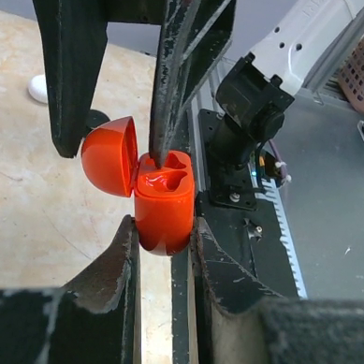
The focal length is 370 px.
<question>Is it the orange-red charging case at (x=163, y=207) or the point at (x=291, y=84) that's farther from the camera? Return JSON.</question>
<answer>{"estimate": "point at (x=291, y=84)"}</answer>
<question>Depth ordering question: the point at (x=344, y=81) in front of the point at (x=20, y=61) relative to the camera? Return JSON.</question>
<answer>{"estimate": false}</answer>
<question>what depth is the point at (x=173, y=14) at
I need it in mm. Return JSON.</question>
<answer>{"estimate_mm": 116}</answer>
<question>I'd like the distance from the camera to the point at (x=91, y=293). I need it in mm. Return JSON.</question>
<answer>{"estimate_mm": 79}</answer>
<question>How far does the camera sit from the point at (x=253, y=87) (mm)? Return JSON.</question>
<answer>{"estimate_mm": 438}</answer>
